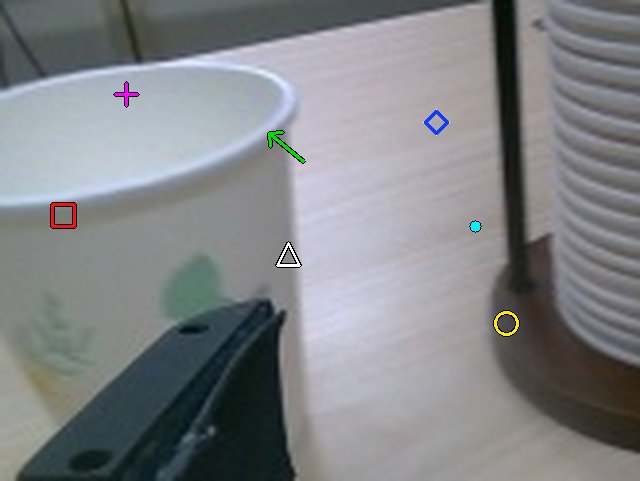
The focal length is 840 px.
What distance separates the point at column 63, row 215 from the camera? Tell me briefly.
About 14.9 cm.

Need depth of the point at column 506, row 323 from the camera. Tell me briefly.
Estimated at 22.0 cm.

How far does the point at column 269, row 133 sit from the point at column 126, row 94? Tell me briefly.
Estimated: 6.0 cm.

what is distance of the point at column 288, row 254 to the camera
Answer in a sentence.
The depth is 17.9 cm.

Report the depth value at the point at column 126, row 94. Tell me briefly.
Estimated at 20.9 cm.

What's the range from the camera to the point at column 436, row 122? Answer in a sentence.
I'd say 38.3 cm.

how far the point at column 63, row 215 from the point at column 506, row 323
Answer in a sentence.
That's roughly 11.7 cm.

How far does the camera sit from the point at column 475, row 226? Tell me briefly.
Around 29.2 cm.

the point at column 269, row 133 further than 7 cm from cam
yes

